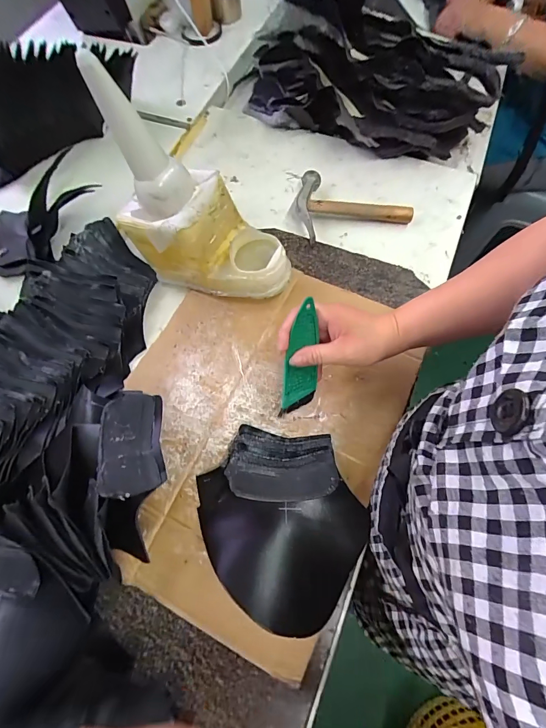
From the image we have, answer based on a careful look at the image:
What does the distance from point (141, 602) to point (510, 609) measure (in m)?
0.364

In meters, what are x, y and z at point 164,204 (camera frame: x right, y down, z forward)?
(-0.127, -0.187, 0.411)

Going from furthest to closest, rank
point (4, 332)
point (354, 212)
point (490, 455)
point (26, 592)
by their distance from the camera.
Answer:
point (354, 212) > point (4, 332) > point (26, 592) > point (490, 455)

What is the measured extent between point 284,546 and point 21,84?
33.16 inches

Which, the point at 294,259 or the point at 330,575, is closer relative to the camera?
the point at 330,575

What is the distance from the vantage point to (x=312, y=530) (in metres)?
0.375

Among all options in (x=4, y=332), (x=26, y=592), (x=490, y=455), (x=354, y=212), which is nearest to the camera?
(x=490, y=455)

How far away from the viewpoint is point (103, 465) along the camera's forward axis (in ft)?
1.071

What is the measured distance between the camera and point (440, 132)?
59.3 centimetres

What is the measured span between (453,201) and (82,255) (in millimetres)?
593

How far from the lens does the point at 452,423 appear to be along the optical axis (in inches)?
8.73

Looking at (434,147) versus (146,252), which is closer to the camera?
(146,252)

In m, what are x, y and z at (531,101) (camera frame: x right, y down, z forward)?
(0.586, -0.593, 0.792)

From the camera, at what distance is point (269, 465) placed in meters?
0.398

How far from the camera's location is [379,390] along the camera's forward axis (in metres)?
0.442

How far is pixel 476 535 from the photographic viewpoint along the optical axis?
7.31 inches

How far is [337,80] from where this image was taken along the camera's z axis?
0.613 m

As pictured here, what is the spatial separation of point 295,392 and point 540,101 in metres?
0.958

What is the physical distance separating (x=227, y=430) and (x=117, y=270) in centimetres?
29.3

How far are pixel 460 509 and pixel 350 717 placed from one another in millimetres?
1155

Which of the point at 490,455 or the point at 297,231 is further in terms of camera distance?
the point at 297,231

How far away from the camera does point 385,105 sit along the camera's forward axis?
1.905ft

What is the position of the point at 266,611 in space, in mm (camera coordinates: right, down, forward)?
(-6, 226, 320)
